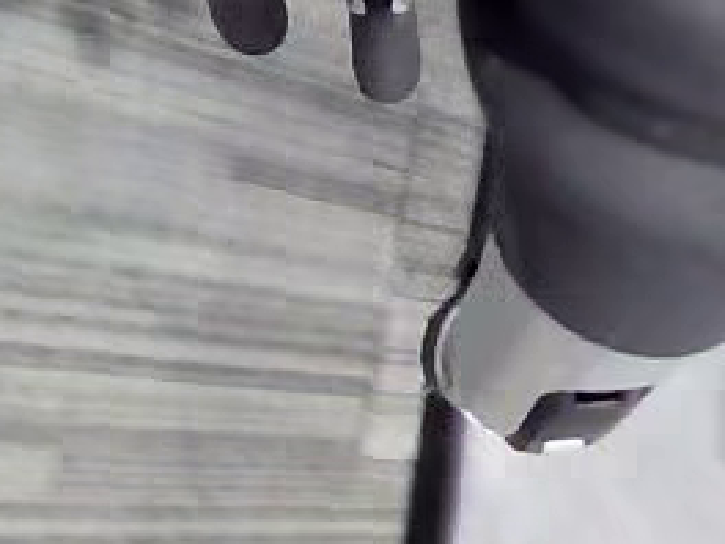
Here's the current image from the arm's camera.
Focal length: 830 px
Query: What's the distance to the point at (627, 136) from the camera position? Answer in a sentence.
Result: The depth is 7 cm.
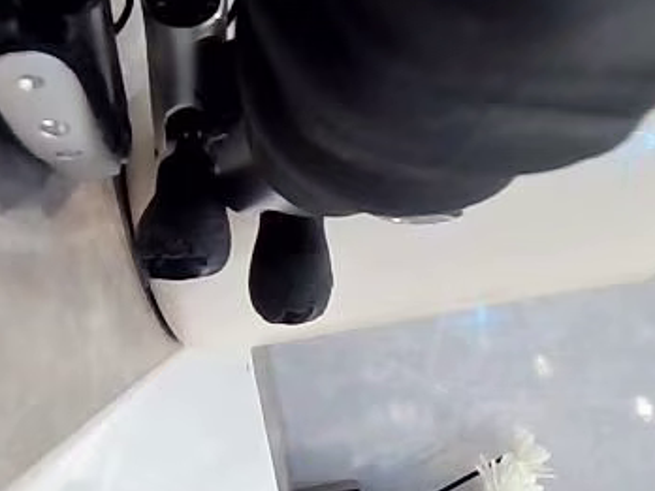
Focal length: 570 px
Query: What's the distance to the point at (157, 311) from the camera position? Answer in a sentence.
Result: The depth is 15 cm.
